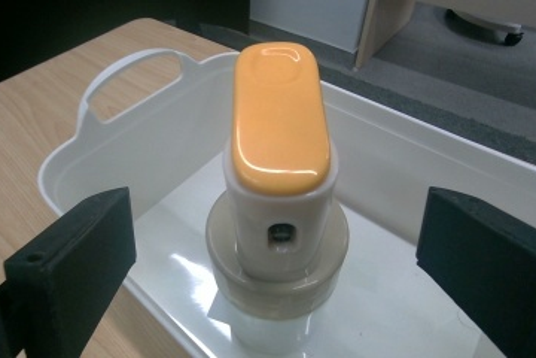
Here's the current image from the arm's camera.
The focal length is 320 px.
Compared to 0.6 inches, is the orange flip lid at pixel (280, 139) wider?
yep
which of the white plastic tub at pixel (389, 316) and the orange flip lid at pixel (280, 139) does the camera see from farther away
the white plastic tub
